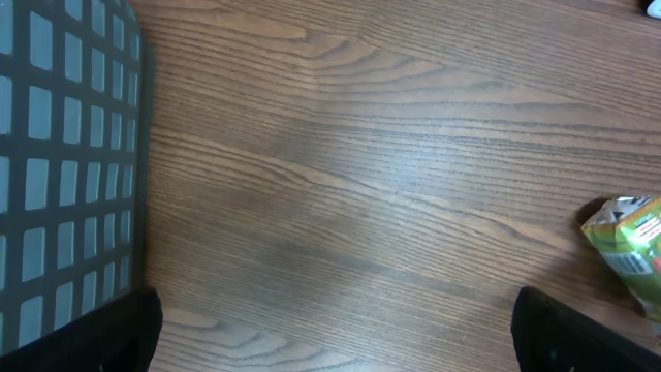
TCP lateral offset to the packet: Right: 9.1 in
TCP approach distance the packet: 6.0 in
